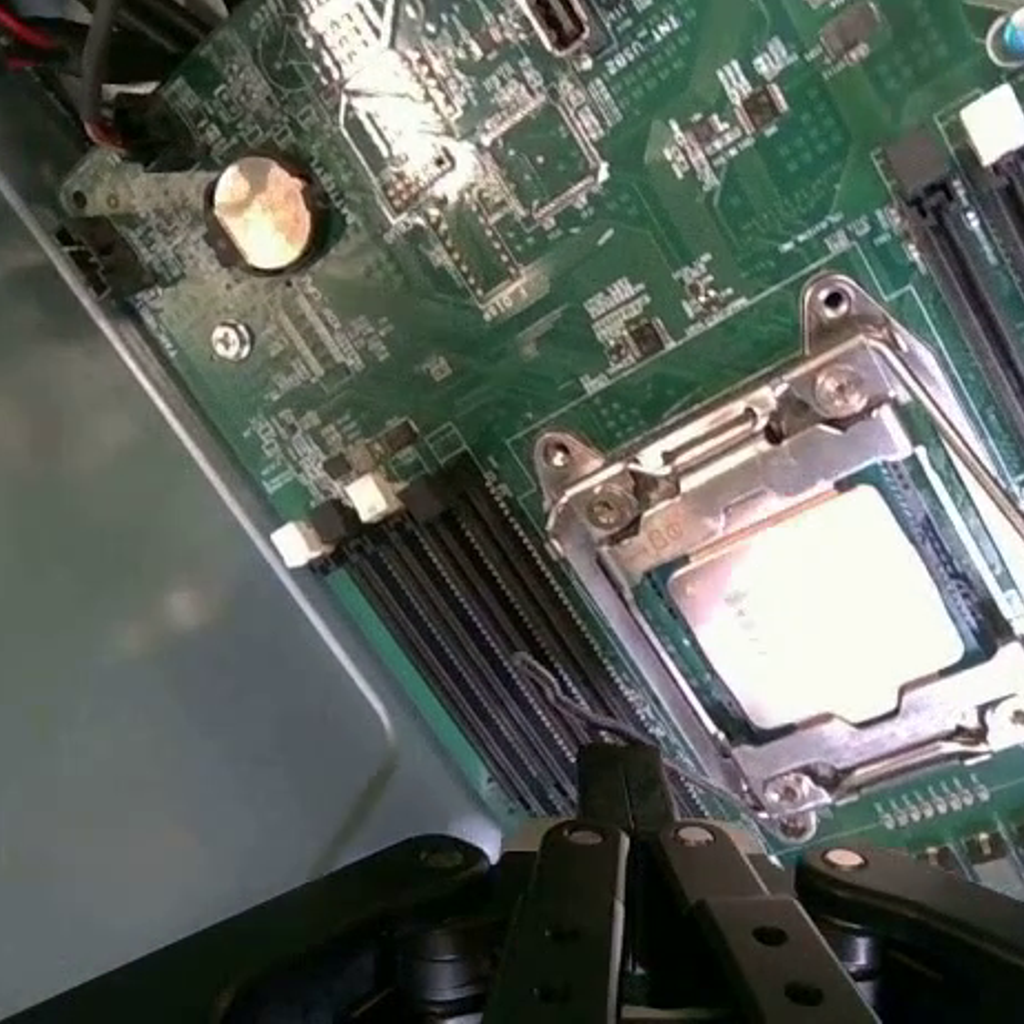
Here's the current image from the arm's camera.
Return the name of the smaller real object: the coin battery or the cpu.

the coin battery

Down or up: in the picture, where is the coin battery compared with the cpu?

up

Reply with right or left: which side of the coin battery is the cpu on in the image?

right

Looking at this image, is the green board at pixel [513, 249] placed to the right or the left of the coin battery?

right

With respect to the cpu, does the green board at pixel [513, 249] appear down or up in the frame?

up

